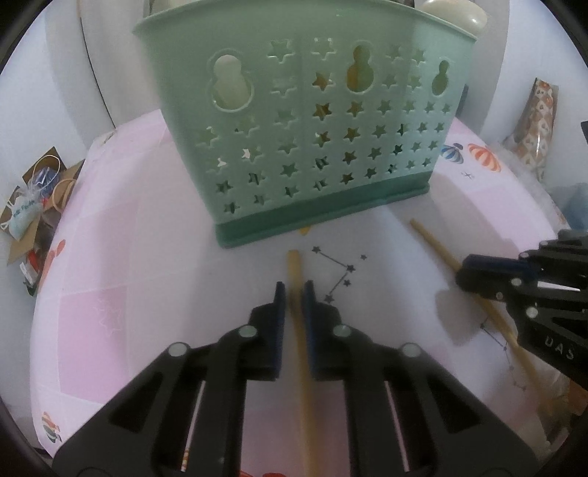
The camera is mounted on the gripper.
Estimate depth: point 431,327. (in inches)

That's 4.7in.

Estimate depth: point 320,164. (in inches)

That's 5.5in.

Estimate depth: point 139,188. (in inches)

That's 8.3in.

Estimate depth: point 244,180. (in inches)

That's 5.0in.

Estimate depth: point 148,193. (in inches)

That's 8.0in.

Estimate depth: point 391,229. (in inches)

That's 6.5in.

